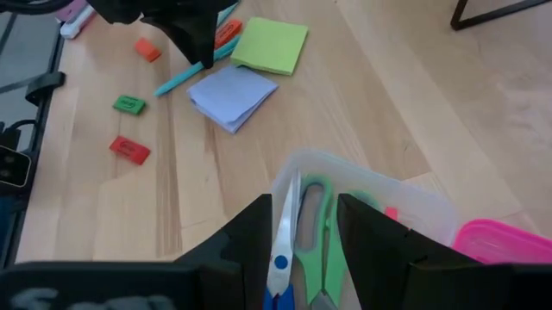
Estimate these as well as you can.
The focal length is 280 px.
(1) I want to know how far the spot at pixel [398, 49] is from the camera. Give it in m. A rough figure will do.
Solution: 0.31
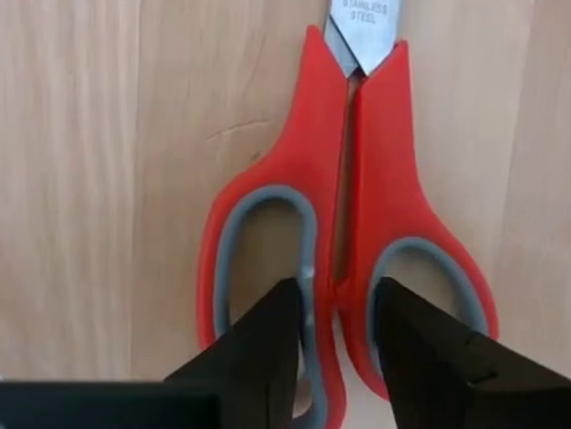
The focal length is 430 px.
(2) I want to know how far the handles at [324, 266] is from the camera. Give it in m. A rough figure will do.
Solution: 0.10
